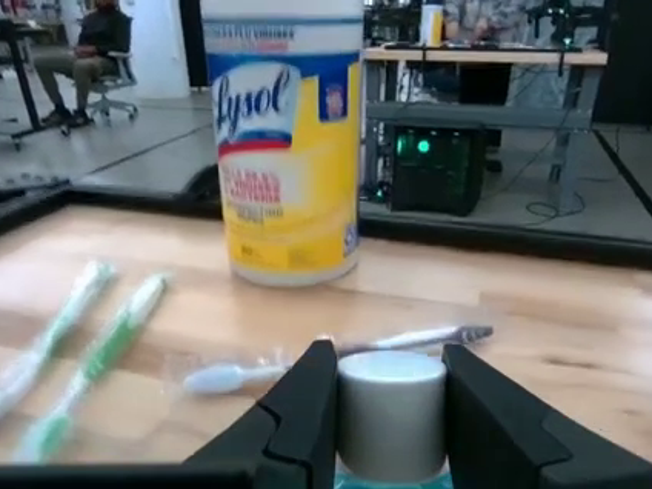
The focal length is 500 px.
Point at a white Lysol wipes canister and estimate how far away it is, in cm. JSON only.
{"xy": [282, 43], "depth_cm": 29.3}
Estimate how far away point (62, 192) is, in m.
0.525
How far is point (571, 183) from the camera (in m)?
2.963
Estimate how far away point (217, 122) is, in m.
0.338
